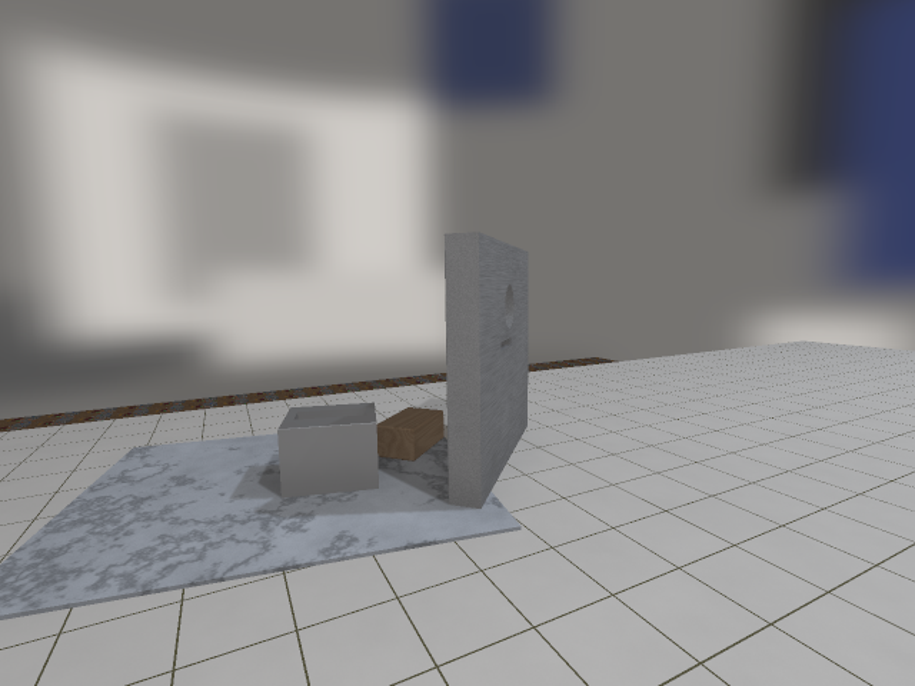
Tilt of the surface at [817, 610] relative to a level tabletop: 0°
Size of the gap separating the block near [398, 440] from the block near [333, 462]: 4 millimetres
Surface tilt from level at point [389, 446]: 90°
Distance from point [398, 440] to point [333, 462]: 78 millimetres
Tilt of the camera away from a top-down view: 83°
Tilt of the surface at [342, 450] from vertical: 0°
